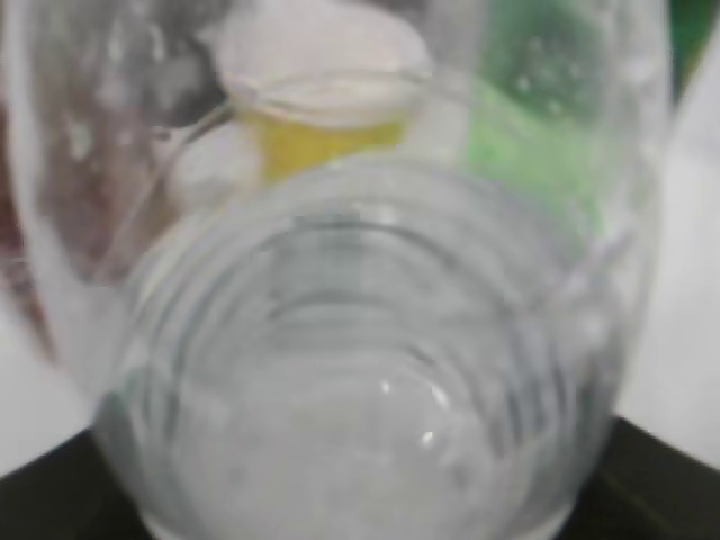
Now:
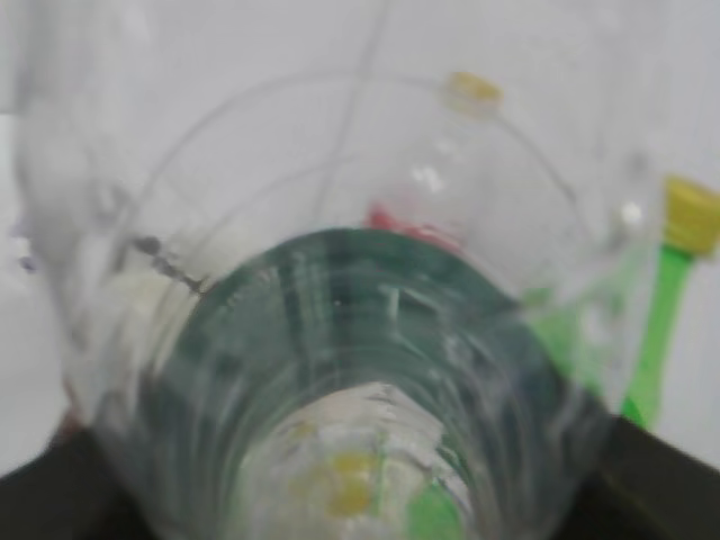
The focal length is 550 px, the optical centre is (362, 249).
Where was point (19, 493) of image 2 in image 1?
on the gripper
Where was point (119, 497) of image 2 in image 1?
on the gripper
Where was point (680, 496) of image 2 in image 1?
on the gripper
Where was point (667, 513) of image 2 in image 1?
on the gripper
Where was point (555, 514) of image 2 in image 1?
on the gripper
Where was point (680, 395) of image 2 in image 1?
out of view
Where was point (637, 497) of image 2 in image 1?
on the gripper
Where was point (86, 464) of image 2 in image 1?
on the gripper
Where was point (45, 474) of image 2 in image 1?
on the gripper
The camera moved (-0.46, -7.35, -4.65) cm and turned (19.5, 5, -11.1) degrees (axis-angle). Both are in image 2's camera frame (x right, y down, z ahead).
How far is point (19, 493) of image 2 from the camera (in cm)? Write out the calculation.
Match in image 1: it moves with the camera, so can't triangulate
Estimated depth ≈ 6.4 cm
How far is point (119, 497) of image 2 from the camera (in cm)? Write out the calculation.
Match in image 1: it moves with the camera, so can't triangulate
Estimated depth ≈ 6.6 cm
